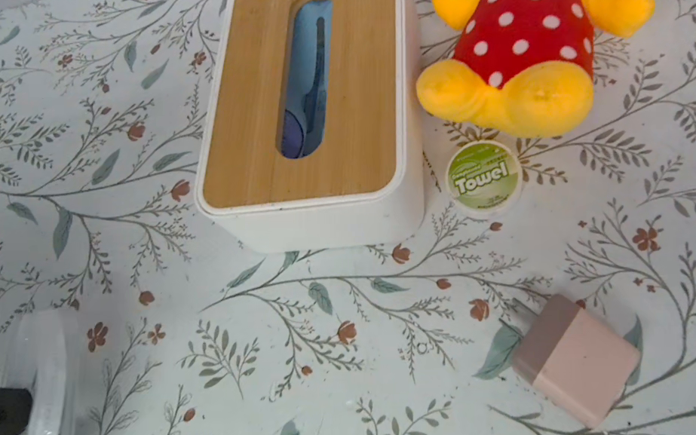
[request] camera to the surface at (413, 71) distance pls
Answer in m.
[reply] About 0.311 m
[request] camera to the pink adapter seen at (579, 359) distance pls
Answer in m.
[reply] About 0.234 m
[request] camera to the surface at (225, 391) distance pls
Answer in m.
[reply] About 0.312 m
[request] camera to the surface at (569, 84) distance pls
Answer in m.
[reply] About 0.236 m
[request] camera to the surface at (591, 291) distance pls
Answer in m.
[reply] About 0.267 m
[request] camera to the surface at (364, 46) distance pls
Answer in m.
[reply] About 0.302 m
